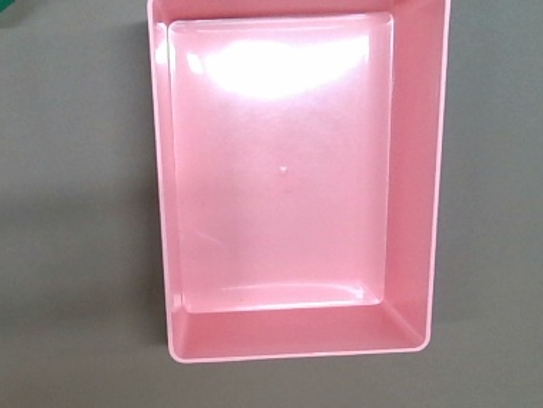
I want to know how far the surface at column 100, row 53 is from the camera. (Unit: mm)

I'd estimate 532 millimetres.

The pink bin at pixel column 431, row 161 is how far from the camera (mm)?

It's 503 millimetres away.

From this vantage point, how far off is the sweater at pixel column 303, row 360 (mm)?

The camera can't see the sweater from here.

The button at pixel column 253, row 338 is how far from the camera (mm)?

The camera can't see the button from here.

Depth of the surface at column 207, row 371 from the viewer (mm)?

607 millimetres, roughly.

